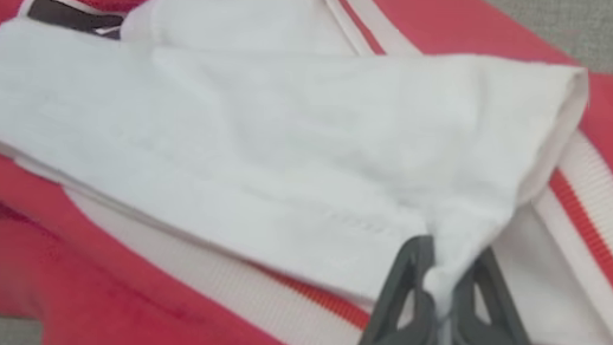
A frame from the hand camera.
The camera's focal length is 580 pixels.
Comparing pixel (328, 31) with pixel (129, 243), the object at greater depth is pixel (328, 31).
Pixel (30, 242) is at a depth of 5.8 inches.
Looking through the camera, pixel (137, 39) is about 6.5 inches away.
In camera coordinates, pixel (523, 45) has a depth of 5.4 inches.
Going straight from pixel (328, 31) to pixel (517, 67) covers 2.5 inches.
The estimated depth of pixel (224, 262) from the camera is 4.7 inches.
